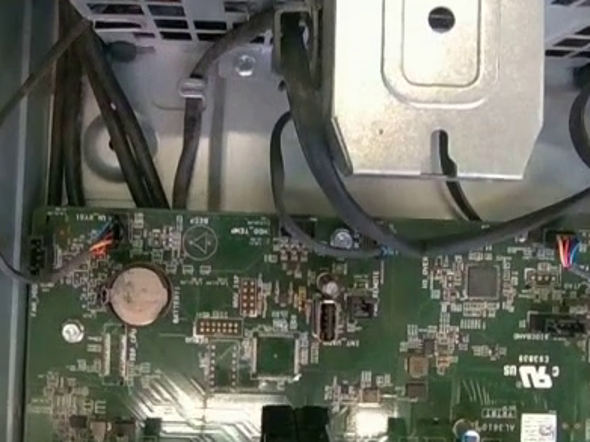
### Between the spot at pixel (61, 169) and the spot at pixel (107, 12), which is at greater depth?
spot at pixel (61, 169)

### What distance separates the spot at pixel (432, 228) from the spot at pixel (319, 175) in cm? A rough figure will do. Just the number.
8

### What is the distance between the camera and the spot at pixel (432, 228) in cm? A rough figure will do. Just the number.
22

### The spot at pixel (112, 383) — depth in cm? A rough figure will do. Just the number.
21

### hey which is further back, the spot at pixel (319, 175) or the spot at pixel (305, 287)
spot at pixel (305, 287)

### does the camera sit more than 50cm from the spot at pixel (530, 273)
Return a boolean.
False

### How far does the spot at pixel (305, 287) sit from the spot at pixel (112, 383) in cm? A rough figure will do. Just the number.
8

